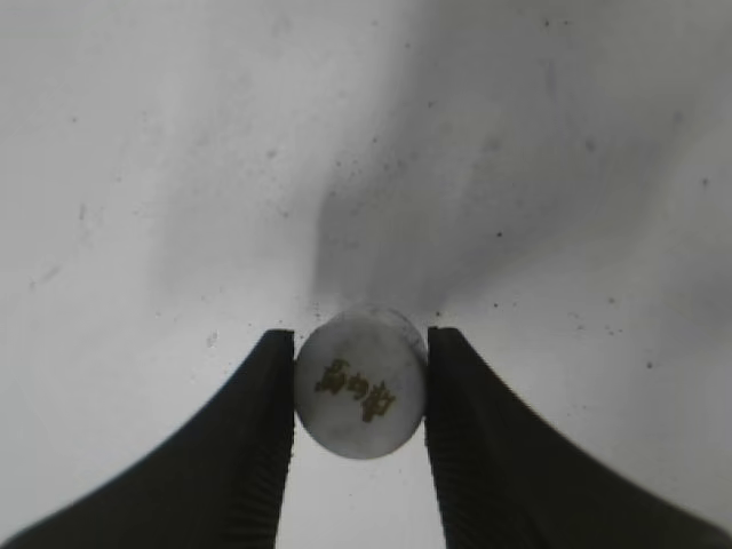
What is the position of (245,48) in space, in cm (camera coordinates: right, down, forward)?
(-2.8, -4.6, 12.6)

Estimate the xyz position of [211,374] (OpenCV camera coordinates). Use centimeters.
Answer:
(-4.1, 3.1, 14.6)

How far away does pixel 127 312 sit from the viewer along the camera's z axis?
0.472 ft

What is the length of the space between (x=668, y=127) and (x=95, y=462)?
6.59 inches

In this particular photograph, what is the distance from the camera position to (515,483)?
6.7 cm

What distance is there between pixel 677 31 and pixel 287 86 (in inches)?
3.29

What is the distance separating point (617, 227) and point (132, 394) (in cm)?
12.9

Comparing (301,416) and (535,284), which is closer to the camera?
(301,416)

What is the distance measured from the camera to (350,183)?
0.131 metres

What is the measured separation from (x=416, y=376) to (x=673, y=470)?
8.1 centimetres

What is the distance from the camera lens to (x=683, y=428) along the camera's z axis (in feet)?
0.461

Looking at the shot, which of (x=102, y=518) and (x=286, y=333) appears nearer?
(x=102, y=518)

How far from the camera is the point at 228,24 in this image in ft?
0.410

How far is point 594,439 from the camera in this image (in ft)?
0.469

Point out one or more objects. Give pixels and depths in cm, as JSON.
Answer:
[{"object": "white cap", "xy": [360, 381], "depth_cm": 11.1}]

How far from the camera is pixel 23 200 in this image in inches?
5.45

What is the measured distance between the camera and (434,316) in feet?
0.452

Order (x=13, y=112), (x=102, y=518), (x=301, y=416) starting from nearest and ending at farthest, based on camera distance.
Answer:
(x=102, y=518), (x=301, y=416), (x=13, y=112)
